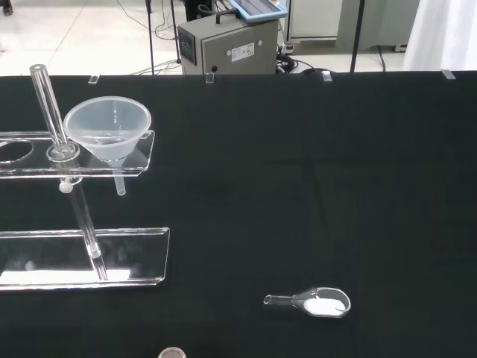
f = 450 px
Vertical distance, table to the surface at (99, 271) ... 0.0 centimetres.
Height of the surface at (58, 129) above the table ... 22.0 centimetres.
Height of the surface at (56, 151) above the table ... 19.3 centimetres.
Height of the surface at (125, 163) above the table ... 18.6 centimetres.
